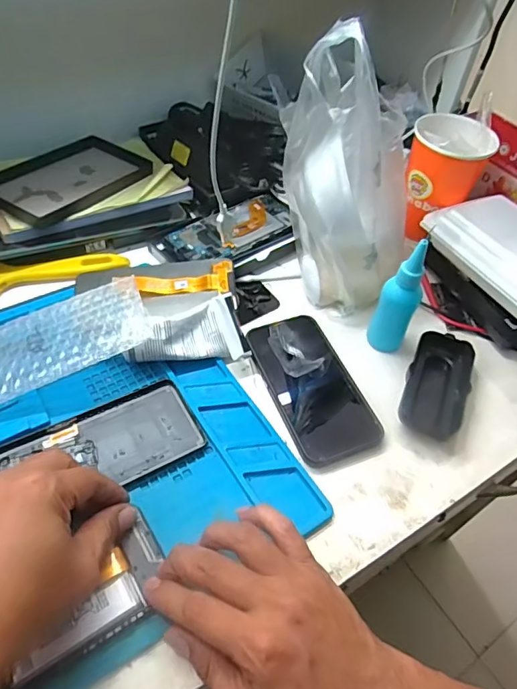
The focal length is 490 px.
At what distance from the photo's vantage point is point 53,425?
0.400m

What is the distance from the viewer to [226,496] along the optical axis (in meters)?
0.377

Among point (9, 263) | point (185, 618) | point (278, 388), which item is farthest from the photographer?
point (278, 388)

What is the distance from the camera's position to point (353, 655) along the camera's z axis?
0.283 m

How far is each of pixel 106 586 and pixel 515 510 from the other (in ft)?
3.823

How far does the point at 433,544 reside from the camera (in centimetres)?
106.9

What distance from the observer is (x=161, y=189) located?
56.5cm

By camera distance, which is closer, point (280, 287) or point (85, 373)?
point (85, 373)

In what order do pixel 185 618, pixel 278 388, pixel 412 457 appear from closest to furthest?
1. pixel 185 618
2. pixel 412 457
3. pixel 278 388

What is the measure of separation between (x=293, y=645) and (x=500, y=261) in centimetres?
36.4

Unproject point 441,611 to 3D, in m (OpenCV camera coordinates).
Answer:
(0.378, 0.552, 1.010)

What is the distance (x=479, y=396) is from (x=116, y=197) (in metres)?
0.431

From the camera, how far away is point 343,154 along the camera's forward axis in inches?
16.65

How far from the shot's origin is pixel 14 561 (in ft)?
0.831

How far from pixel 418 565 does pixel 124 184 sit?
958 millimetres

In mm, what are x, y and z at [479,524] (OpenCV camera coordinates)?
(561, 456, 1241)

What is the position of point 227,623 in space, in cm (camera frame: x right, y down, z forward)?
(-1.7, 15.6, 27.3)

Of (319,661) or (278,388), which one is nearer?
(319,661)

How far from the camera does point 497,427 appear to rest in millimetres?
439

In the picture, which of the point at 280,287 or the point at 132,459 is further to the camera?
the point at 280,287

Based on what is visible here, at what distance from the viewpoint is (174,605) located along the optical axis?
29.4cm

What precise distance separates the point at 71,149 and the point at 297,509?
50.7 cm

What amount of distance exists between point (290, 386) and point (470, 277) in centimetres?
40.9
